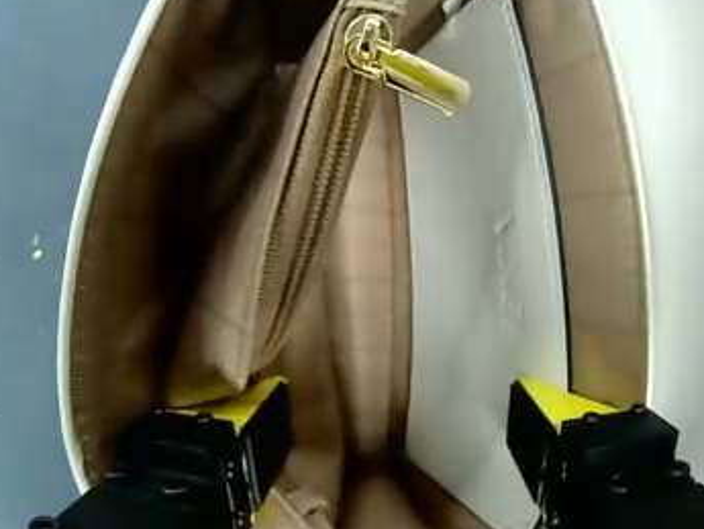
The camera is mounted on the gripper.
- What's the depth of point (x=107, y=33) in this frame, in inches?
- ~6.0 in
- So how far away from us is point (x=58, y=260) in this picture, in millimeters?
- ~155 mm
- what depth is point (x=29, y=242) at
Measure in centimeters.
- ~15.1 cm
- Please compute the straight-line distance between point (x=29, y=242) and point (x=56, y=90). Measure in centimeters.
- ~6.7 cm
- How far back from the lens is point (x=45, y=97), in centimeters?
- ~14.8 cm
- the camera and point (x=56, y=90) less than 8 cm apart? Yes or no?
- no
